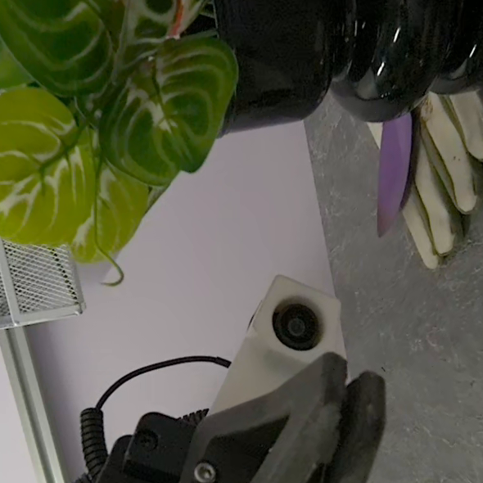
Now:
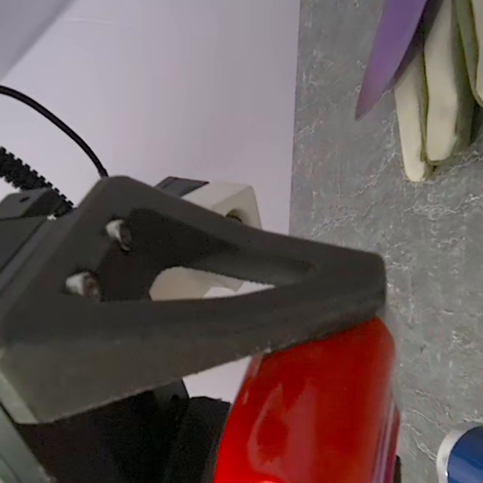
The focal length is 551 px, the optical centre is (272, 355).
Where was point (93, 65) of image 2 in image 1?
[168, 247]
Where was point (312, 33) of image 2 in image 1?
[325, 180]
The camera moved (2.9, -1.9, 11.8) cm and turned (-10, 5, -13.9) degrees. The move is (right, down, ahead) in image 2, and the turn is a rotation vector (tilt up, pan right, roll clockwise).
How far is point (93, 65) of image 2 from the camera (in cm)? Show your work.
Same point in image 1: (168, 247)
Lens distortion: small, but non-square pixels can throw off triangulation
Depth ~ 51.1 cm
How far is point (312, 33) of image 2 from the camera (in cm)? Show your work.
Same point in image 1: (325, 180)
Lens distortion: small, but non-square pixels can throw off triangulation
Depth ~ 47.6 cm
